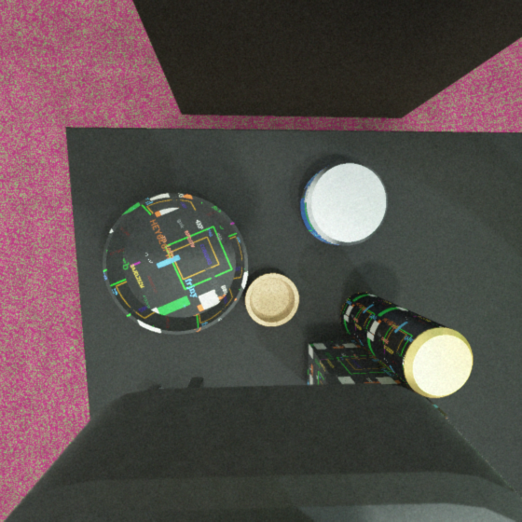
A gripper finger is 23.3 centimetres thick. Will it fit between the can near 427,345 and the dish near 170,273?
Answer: No.
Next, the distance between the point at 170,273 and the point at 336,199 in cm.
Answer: 18.9 centimetres.
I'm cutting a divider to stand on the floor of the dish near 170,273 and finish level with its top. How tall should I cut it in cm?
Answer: 1.8 centimetres.
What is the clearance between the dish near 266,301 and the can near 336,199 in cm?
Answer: 5.4 centimetres.
